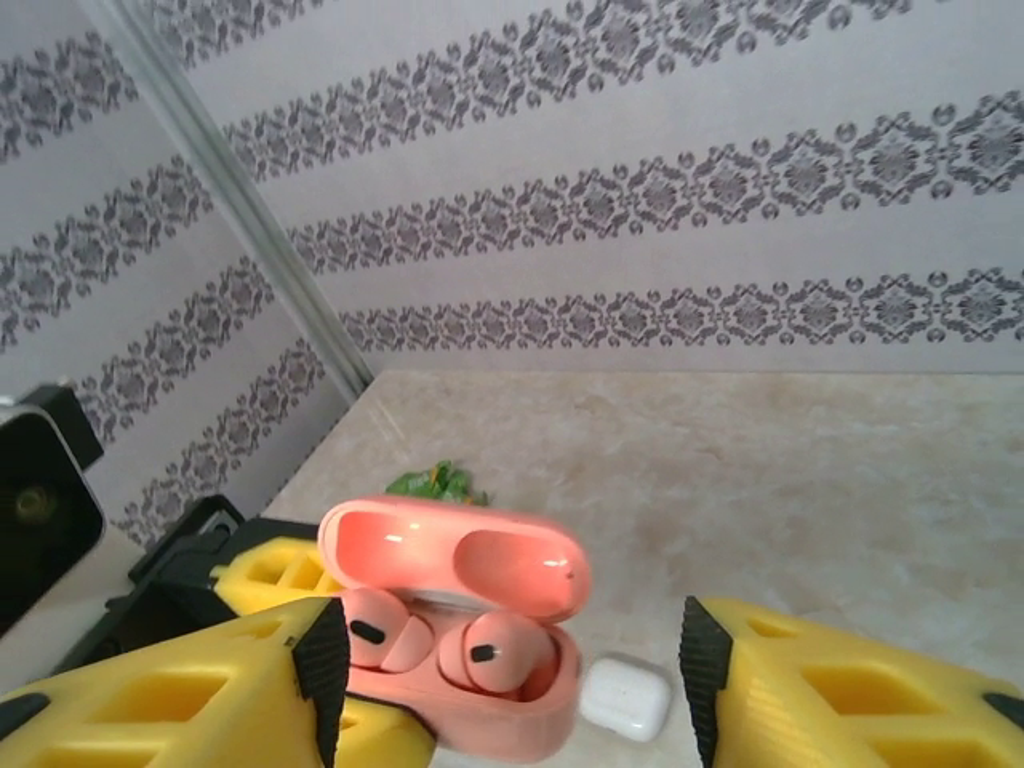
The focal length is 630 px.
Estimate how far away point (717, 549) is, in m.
0.501
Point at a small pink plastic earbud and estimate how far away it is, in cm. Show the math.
Location: (389, 639)
Opposite edges: (383, 591), (395, 672)
Size in pixels = √((395 - 383)² + (672 - 591)²) = 82 px
Physical size ≈ 1.6 cm
Depth = focal length · physical size / size in pixels = 630 · 1.6 / 82 = 12.3 cm
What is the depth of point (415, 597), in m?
0.134
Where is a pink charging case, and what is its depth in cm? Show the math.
Location: (456, 560)
Opposite edges: (434, 731), (462, 505)
Size in pixels = √((462 - 434)² + (731 - 505)²) = 228 px
Physical size ≈ 4.5 cm
Depth = focal length · physical size / size in pixels = 630 · 4.5 / 228 = 12.4 cm
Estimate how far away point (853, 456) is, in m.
0.521
